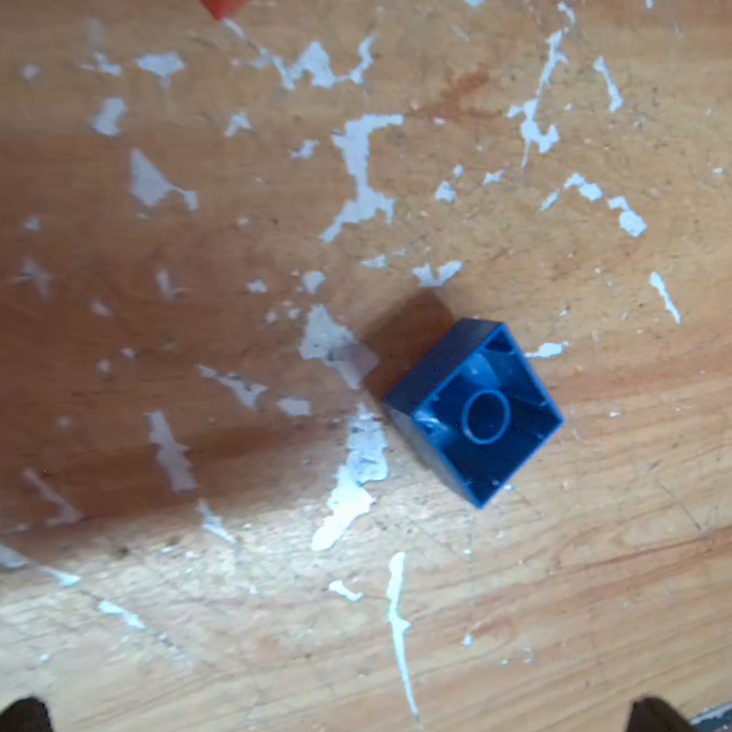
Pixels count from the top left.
From where the picture was taken, the small blue brick is about 5.9 in away.
Measured across, the small blue brick comes to 1.4 in.
